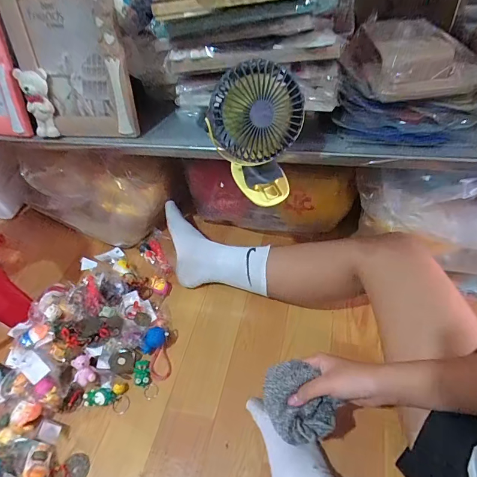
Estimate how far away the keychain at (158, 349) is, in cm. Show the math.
Edges: (161, 326), (153, 379)
True size ≈ 9.4 cm
Size in the image = √((161 - 153)² + (379 - 326)²) = 54 px
Focal length ≈ 340 px
Distance = focal length × true size / size in the image = 340 × 9.4 / 54 = 59.2 cm
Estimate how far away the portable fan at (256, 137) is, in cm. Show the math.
Edges: (259, 59), (260, 206)
True size ≈ 19.6 cm
Size in the image = √((260 - 259)² + (206 - 59)²) = 147 px
Distance = focal length × true size / size in the image = 340 × 19.6 / 147 = 45.3 cm
